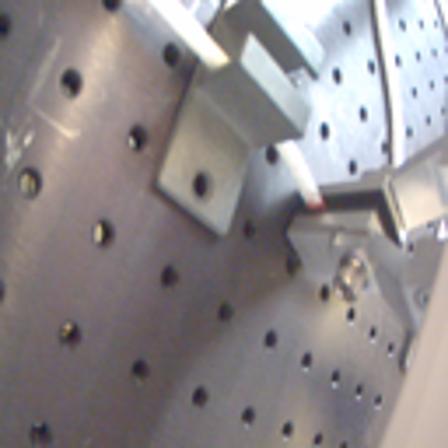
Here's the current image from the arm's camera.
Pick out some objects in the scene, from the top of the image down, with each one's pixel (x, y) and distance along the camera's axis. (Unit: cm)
1. white rod: [211, 50], 10.9 cm
2. white rod: [393, 92], 19.7 cm
3. metal clamp block: [253, 96], 10.6 cm
4. metal angle bracket: [250, 103], 11.0 cm

